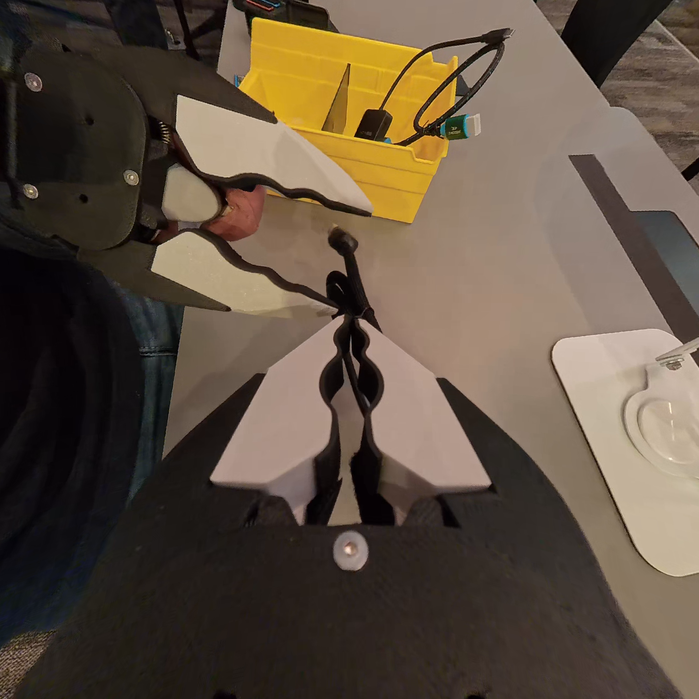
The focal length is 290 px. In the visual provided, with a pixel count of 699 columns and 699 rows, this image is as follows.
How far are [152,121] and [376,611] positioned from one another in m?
0.18

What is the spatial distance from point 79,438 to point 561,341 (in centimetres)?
49.9

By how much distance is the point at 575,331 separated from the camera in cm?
34.8

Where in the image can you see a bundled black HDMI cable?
(350, 287)

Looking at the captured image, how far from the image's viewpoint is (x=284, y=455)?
6.9 cm

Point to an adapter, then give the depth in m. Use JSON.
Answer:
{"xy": [372, 123], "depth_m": 0.394}

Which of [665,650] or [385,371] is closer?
[385,371]

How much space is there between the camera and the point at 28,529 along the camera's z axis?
233 millimetres

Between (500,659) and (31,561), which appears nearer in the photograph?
(500,659)

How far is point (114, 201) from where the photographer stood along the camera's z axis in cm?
12.8

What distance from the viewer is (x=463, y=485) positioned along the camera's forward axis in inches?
2.52

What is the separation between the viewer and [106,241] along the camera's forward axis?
0.434 feet

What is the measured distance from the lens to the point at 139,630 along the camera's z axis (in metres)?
0.04

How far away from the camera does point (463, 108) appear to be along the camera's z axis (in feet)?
1.74

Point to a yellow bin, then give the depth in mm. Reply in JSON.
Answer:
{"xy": [363, 166], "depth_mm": 333}

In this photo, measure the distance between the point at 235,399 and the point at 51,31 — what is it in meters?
3.16

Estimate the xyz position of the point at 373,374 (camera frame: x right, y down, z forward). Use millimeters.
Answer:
(8, 8, 98)

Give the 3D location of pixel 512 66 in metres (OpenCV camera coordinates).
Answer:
(0.335, -0.580, 0.601)

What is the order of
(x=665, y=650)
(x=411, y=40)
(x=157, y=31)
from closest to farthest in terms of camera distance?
1. (x=665, y=650)
2. (x=411, y=40)
3. (x=157, y=31)

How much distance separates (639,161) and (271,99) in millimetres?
617
